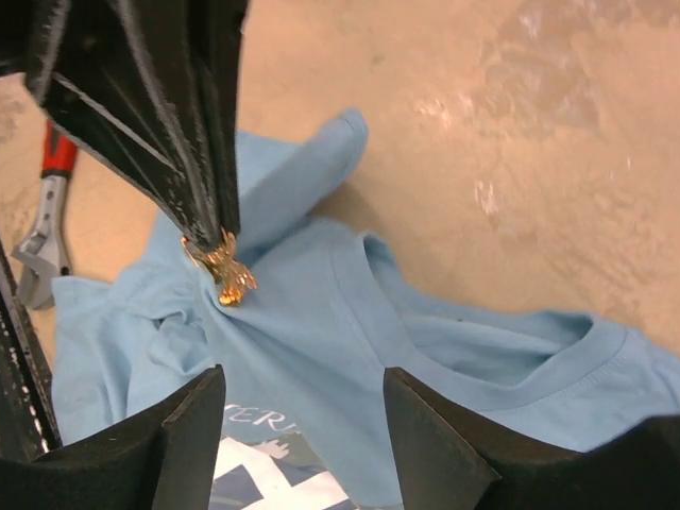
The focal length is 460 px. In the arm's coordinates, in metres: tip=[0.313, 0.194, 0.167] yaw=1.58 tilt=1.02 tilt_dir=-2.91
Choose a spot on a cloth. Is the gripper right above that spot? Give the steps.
Cloth: pixel (563, 374)
Going straight down, the gripper lands at: (361, 375)
Gap right in the picture ~ 0.098 m
Gap up in the picture ~ -0.001 m
Picture right, in the arm's axes = (cos(yaw), sin(yaw)) = (cos(1.58), sin(1.58)) = (-0.009, 1.000)
Picture up, in the arm's axes = (-sin(yaw), cos(yaw)) = (-1.000, -0.009)
Move = gap right * picture right + gap up * picture up = 0.098 * (-0.009, 1.000) + (-0.001) * (-1.000, -0.009) = (0.000, 0.098) m
New position = tip + move = (0.313, 0.194) + (0.000, 0.098) = (0.313, 0.292) m
Length of the move = sqrt(0.000**2 + 0.098**2) = 0.098 m
Lined up (within 0.02 m)? 0.098 >= 0.02, so no
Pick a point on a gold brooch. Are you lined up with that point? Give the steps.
Gold brooch: pixel (228, 271)
Going straight down, the gripper lands at: (361, 375)
Gap right in the picture ~ -0.039 m
Gap up in the picture ~ 0.040 m
Picture right, in the arm's axes = (cos(yaw), sin(yaw)) = (cos(1.58), sin(1.58)) = (-0.009, 1.000)
Picture up, in the arm's axes = (-sin(yaw), cos(yaw)) = (-1.000, -0.009)
Move = gap right * picture right + gap up * picture up = -0.039 * (-0.009, 1.000) + 0.040 * (-1.000, -0.009) = (-0.040, -0.039) m
New position = tip + move = (0.313, 0.194) + (-0.040, -0.039) = (0.273, 0.155) m
Length of the move = sqrt((-0.040)**2 + (-0.039)**2) = 0.056 m
Lined up (within 0.02 m)? 0.056 >= 0.02, so no
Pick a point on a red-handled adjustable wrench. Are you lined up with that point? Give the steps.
Red-handled adjustable wrench: pixel (41, 252)
Going straight down, the gripper lands at: (361, 375)
Gap right in the picture ~ -0.300 m
Gap up in the picture ~ 0.108 m
Picture right, in the arm's axes = (cos(yaw), sin(yaw)) = (cos(1.58), sin(1.58)) = (-0.009, 1.000)
Picture up, in the arm's axes = (-sin(yaw), cos(yaw)) = (-1.000, -0.009)
Move = gap right * picture right + gap up * picture up = -0.300 * (-0.009, 1.000) + 0.108 * (-1.000, -0.009) = (-0.105, -0.301) m
New position = tip + move = (0.313, 0.194) + (-0.105, -0.301) = (0.208, -0.107) m
Length of the move = sqrt((-0.105)**2 + (-0.301)**2) = 0.319 m
Lined up (within 0.02 m)? 0.319 >= 0.02, so no
